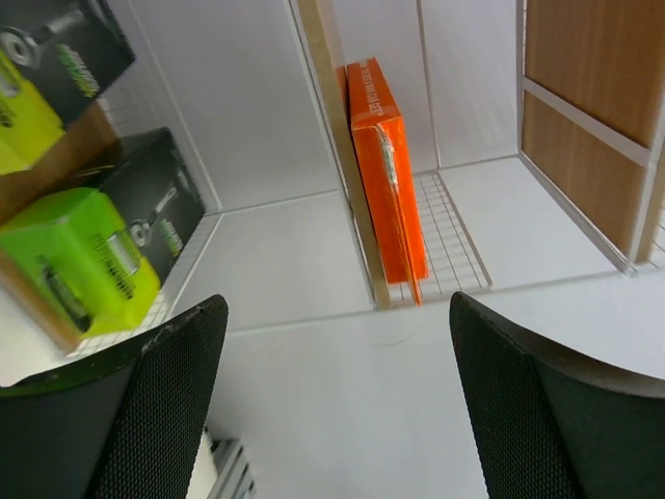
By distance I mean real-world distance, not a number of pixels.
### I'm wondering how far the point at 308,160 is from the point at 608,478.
41.8 centimeters

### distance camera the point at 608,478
6.4 centimeters

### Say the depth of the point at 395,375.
52.8 centimeters

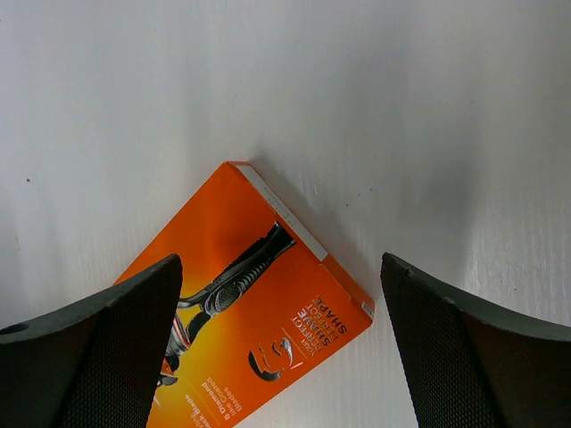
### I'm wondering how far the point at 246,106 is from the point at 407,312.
12.6 centimeters

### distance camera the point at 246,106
18.2 centimeters

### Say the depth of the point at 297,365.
16.3 centimeters

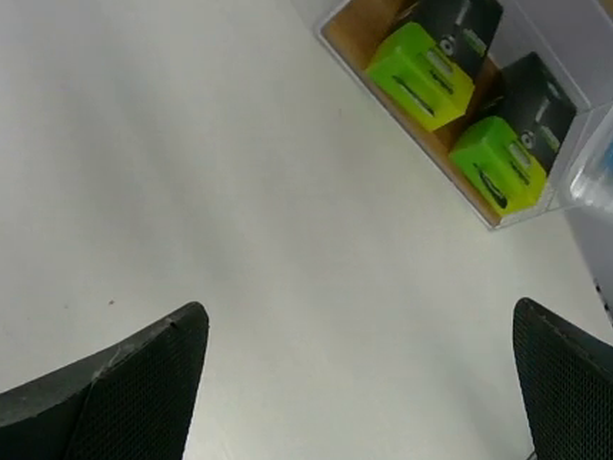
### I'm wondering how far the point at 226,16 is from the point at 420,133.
22.9 centimeters

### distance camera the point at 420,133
59.9 centimeters

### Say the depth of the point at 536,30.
64.9 centimeters

